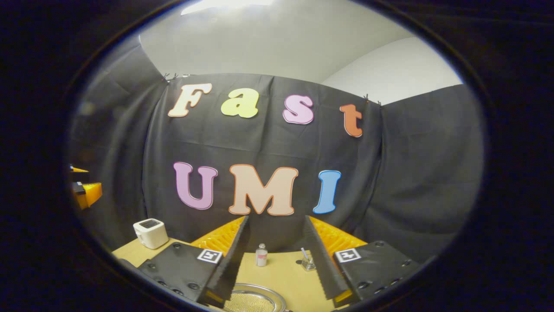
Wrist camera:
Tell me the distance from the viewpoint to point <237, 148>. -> 28.5 inches
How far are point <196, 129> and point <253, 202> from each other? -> 22.5 inches
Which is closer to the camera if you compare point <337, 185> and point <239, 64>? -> point <337, 185>
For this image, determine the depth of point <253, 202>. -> 28.0 inches
